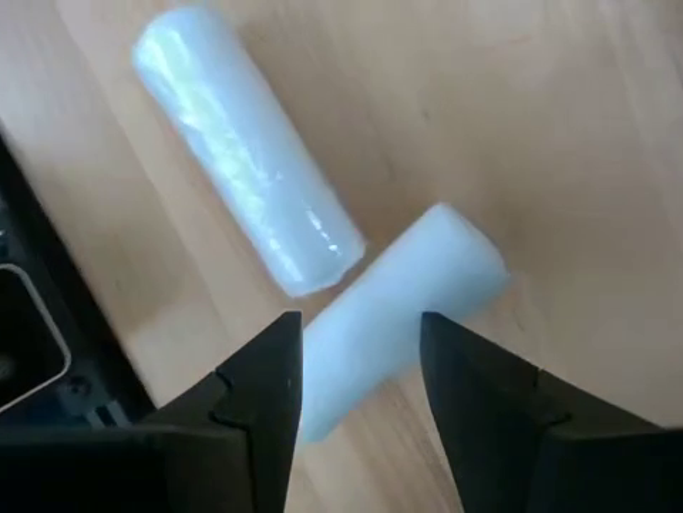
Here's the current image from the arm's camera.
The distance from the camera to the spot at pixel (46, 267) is 161mm.
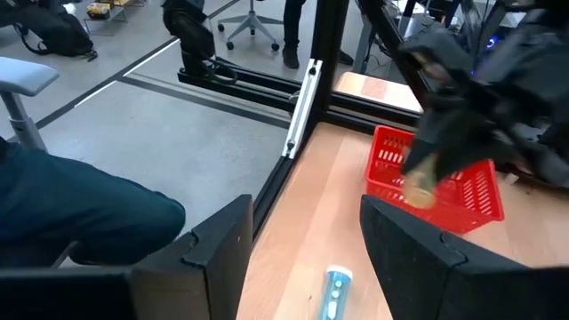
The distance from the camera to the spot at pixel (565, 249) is 349mm.
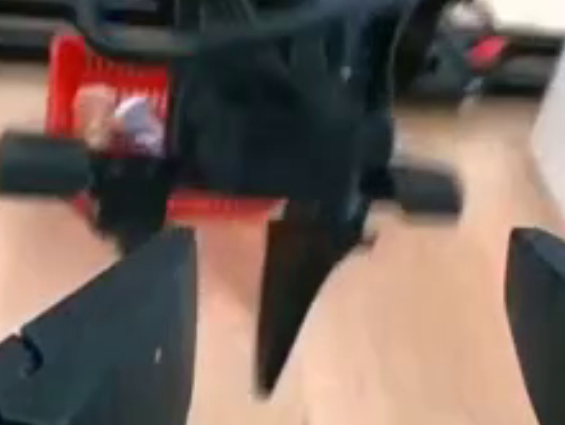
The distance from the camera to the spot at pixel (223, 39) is 272mm.
